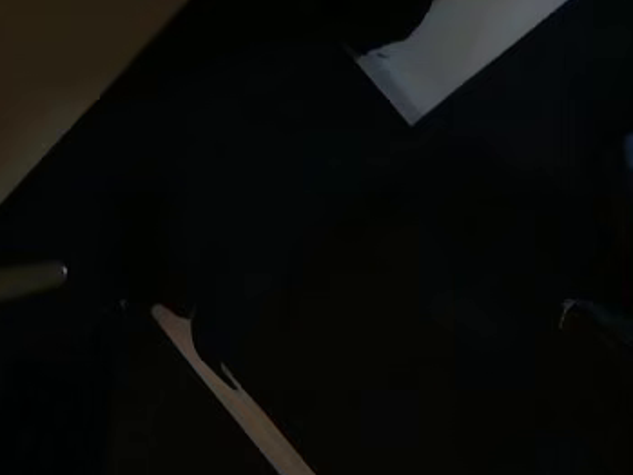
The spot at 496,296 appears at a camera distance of 57.9 centimetres.
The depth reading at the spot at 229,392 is 64.0 centimetres.
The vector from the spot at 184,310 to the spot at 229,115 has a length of 17.2 centimetres.
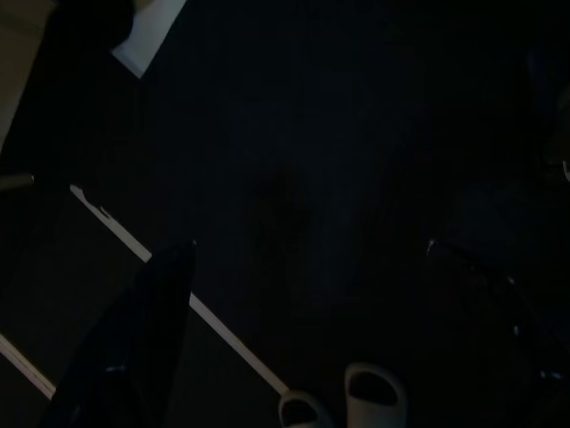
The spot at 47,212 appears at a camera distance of 81.2 centimetres.
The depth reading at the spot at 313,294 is 65.3 centimetres.
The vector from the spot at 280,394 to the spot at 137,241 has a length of 39.3 centimetres.
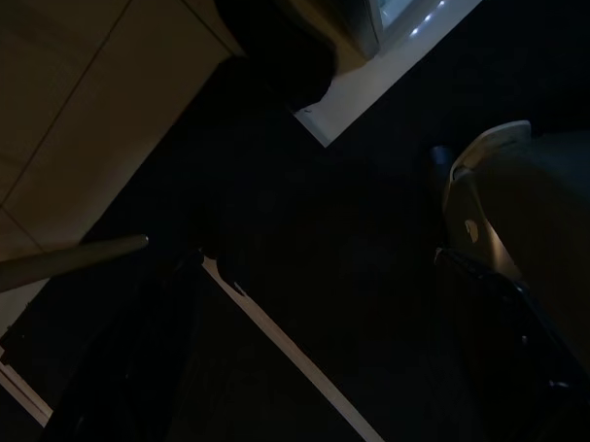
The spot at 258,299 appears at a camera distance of 64.0 centimetres.
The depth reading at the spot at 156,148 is 63.5 centimetres.
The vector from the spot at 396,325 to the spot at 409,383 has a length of 9.7 centimetres.
